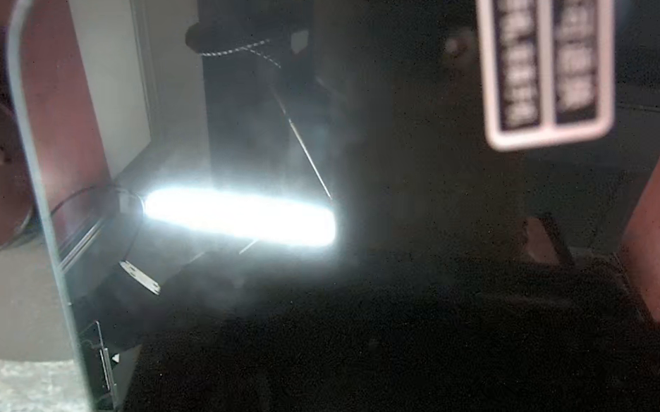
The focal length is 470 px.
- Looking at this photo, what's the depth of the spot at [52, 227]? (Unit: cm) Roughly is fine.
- 11cm
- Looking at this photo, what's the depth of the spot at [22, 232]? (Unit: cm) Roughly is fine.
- 11cm
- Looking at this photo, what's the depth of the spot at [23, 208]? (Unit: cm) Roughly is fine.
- 10cm
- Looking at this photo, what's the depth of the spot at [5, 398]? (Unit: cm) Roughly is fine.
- 12cm
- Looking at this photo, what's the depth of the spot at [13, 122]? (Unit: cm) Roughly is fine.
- 10cm
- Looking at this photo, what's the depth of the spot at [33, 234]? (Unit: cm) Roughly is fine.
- 11cm
